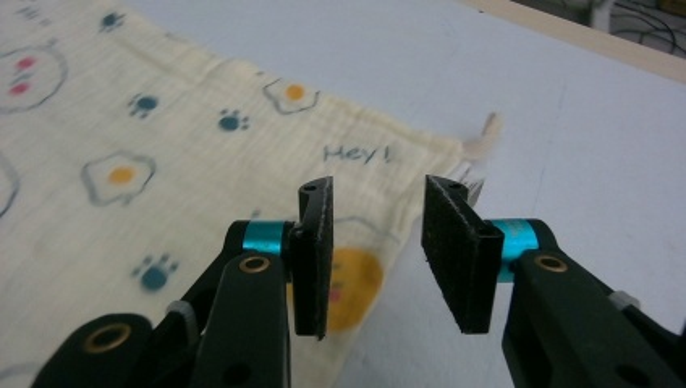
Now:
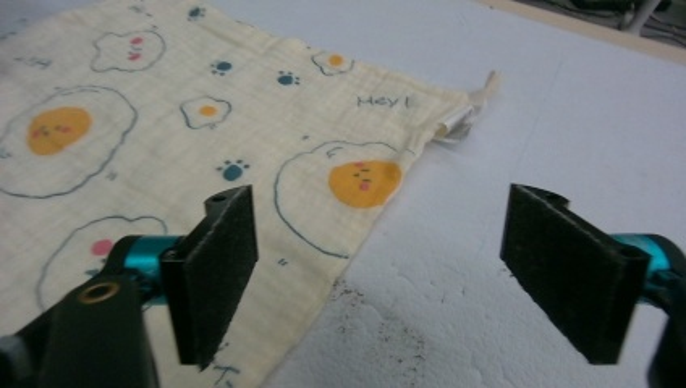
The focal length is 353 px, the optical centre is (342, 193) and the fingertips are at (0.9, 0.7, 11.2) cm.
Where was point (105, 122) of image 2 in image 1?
out of view
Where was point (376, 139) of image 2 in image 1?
[348, 214]
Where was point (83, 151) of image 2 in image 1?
out of view
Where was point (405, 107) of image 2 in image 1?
[384, 162]
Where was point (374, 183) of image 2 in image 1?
[347, 288]
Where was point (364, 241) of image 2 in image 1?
[337, 379]
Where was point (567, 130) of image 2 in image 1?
[579, 186]
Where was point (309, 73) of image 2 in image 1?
[261, 112]
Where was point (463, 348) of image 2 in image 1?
out of view
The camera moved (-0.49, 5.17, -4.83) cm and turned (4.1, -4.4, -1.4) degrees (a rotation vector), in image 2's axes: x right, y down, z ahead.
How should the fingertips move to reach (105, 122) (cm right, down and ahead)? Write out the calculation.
Match in image 1: out of view, so can't triangulate
Estimated depth ≈ 20.6 cm
Right of the camera ≈ -14.0 cm
Down from the camera ≈ -4.2 cm
Offset = (right, down, depth) - fingertips = (-14.0, -4.2, 20.6) - (0.9, 0.7, 11.2) = (-14.9, -4.9, 9.4) cm
Would the fingertips close on that exact spot? no
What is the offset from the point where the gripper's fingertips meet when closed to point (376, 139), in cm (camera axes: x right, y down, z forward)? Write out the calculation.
Match in image 1: (348, 214)
Lens distortion: small
With the camera's turn undone = (348, 214) rotated by (-4.1, 4.4, 1.4) degrees = (375, 240)
Disparity in y = 240 - 139 = 101 px
Pixels from centre = 240 - 193 = 47 px
Depth = (focal length × move down - pixels from centre × move ahead) / disparity = (353 × 5.17 - 47 × (-4.83)) / 101 = (1825.01 - (-227.01)) / 101 = 2052.02 / 101 = 20.3 cm
Right of the camera = (x - centre x) × depth / focal length = (376 - 342) × 20.3 / 353 = 2.0 cm
Down from the camera = (y - centre y) × depth / focal length = (139 - 193) × 20.3 / 353 = -3.1 cm
Offset = (right, down, depth) - fingertips = (2.0, -3.1, 20.3) - (0.9, 0.7, 11.2) = (1.1, -3.8, 9.1) cm
Would the fingertips close on that exact spot? no
